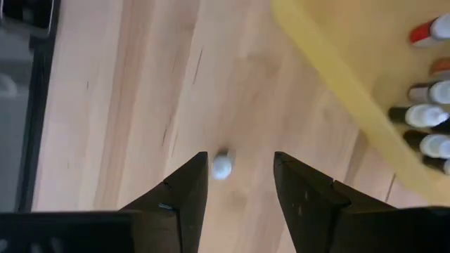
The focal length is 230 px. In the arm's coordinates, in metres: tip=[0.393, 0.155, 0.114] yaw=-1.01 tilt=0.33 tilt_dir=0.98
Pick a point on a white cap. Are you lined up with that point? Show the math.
White cap: at (221, 166)
Going straight down, the gripper lands at: (251, 138)
Error right in the picture ≈ -0.024 m
Error up in the picture ≈ -0.021 m
Picture right, in the arm's axes = (cos(yaw), sin(yaw)) = (cos(-1.01), sin(-1.01)) = (0.532, -0.847)
Picture up, in the arm's axes = (-sin(yaw), cos(yaw)) = (0.847, 0.532)
Move = error right × picture right + error up × picture up = -0.024 × (0.532, -0.847) + (-0.021) × (0.847, 0.532) = (-0.031, 0.009) m
Goal = tip + move = (0.393, 0.155) + (-0.031, 0.009) = (0.362, 0.164) m
Distance to move = √((-0.031)² + 0.009²) = 0.032 m
Lined up (within 0.02 m)? 0.032 ≥ 0.02, so no
